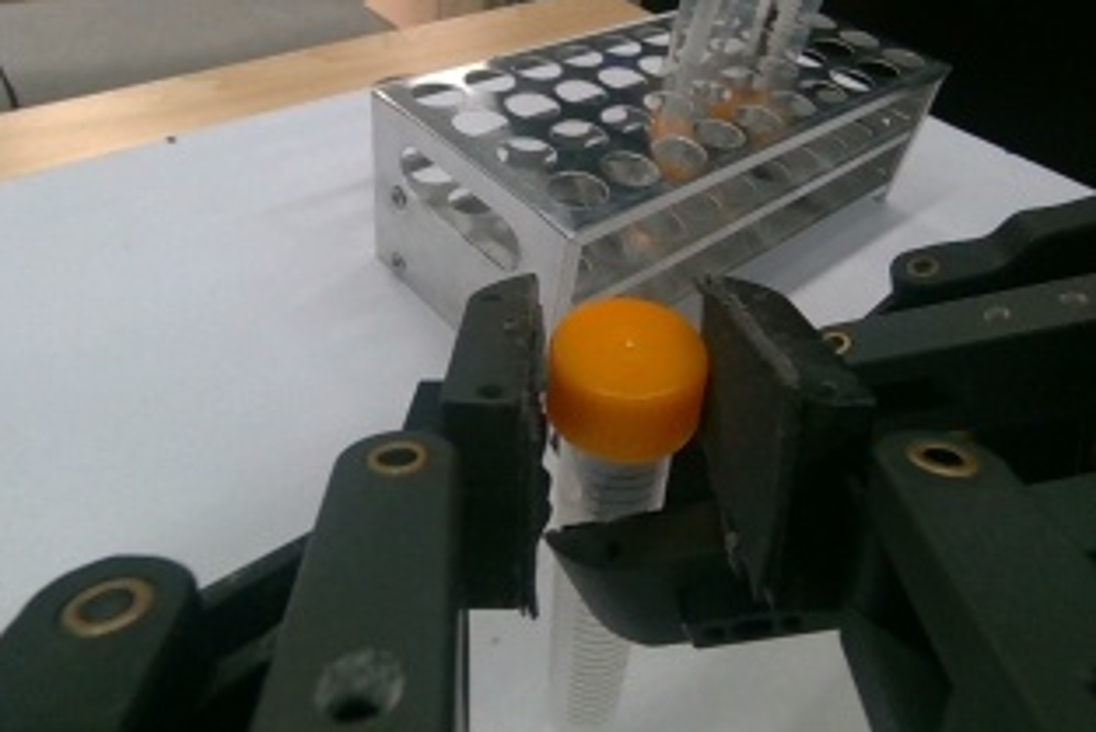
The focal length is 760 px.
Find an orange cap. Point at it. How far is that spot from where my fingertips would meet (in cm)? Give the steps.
Where the fingertips would meet: pixel (609, 342), depth ≈ 11.2 cm
Orange cap: pixel (628, 355), depth ≈ 9.0 cm
Forward = object depth - fingertip depth = 9.0 - 11.2 = -2.2 cm
Right of the fingertips ≈ 0.0 cm
Down from the fingertips ≈ 0.1 cm
Distance = √(forward² + right² + down²) = √((-2.2)² + 0.0² + 0.1²) = 2.2 cm
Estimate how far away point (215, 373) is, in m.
0.257
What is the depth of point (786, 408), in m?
0.074
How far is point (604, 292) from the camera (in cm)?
24.7
